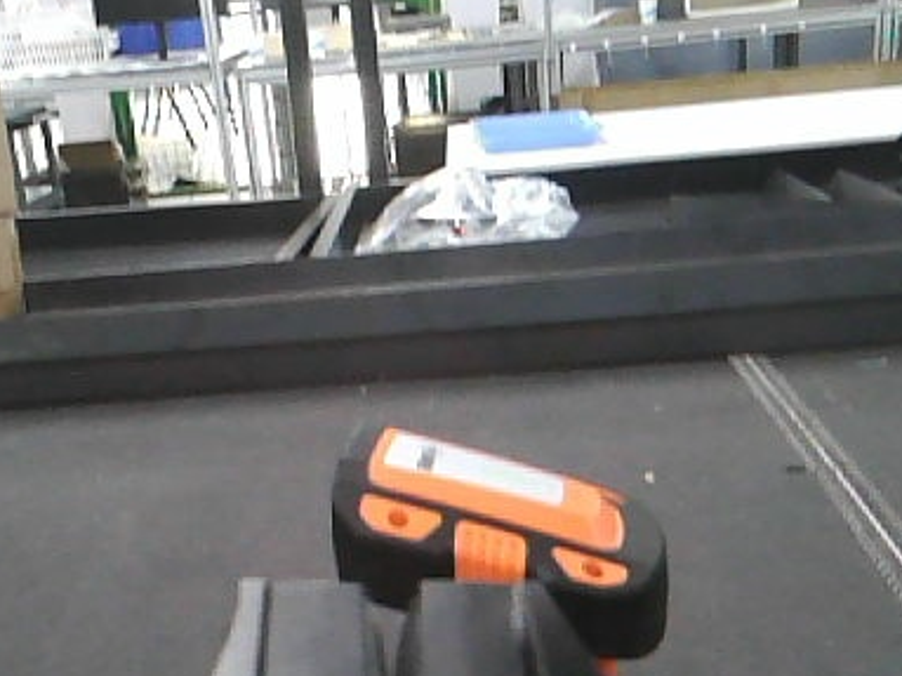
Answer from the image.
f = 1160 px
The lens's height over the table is 33.6 centimeters.
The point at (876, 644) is 0.0 centimeters above the table.
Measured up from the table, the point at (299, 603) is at 27.9 centimeters.
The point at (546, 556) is 16.7 centimeters above the table.
